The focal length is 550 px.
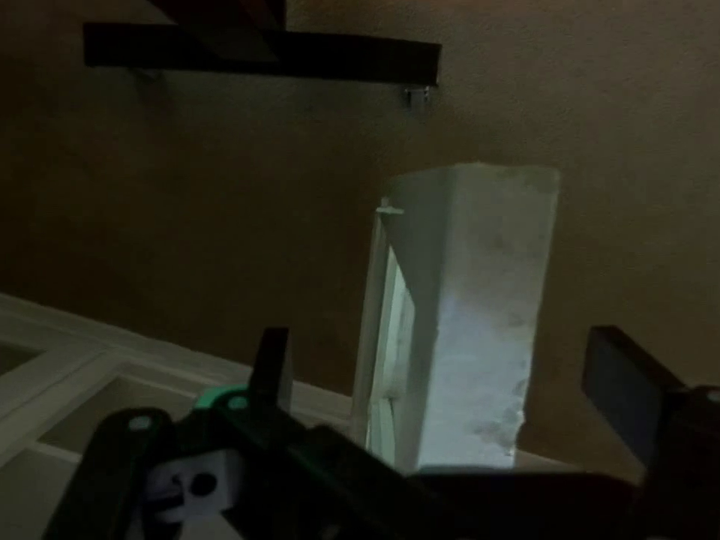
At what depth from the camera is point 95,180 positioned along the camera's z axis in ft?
3.637

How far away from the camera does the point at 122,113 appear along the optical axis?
1088 millimetres

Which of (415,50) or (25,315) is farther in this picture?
(25,315)

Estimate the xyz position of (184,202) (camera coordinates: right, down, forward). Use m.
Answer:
(-0.359, -0.139, 1.109)

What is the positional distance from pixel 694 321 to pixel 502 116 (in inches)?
22.50

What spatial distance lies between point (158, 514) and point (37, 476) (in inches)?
30.89

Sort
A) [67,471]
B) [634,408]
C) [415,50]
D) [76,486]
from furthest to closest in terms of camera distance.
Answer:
[415,50] > [67,471] > [634,408] > [76,486]

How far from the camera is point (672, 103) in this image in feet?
3.542

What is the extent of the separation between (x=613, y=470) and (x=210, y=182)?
1.034 m

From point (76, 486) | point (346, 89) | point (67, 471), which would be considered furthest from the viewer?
point (346, 89)

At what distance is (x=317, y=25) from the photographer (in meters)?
1.058

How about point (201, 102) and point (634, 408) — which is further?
point (201, 102)

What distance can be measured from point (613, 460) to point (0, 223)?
1385 millimetres

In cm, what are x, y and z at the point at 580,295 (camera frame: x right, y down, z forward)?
(44.7, 5.3, 113.8)

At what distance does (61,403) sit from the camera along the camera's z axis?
32.81 inches

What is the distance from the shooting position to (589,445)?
3.860 ft

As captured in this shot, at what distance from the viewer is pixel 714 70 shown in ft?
3.511

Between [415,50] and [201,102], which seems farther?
[201,102]

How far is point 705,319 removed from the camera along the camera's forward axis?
1145 millimetres

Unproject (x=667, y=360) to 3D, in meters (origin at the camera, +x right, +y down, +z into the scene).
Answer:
(0.628, 0.186, 1.156)

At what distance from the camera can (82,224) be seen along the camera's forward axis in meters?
1.121

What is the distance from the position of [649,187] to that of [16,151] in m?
1.276

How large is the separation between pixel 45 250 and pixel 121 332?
23.4 cm
